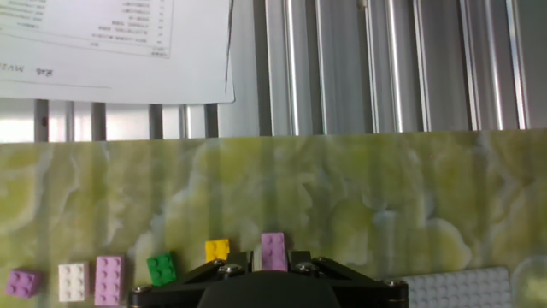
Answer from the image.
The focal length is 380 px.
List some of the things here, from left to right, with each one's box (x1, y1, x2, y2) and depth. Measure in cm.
1. white paper sheet: [0, 0, 234, 104], 28.3 cm
2. white lego brick: [59, 262, 90, 302], 25.9 cm
3. pink lego brick: [95, 256, 125, 306], 25.9 cm
4. green lego brick: [147, 253, 177, 287], 26.3 cm
5. yellow lego brick: [205, 239, 230, 262], 26.7 cm
6. white lego brick: [402, 268, 513, 308], 28.4 cm

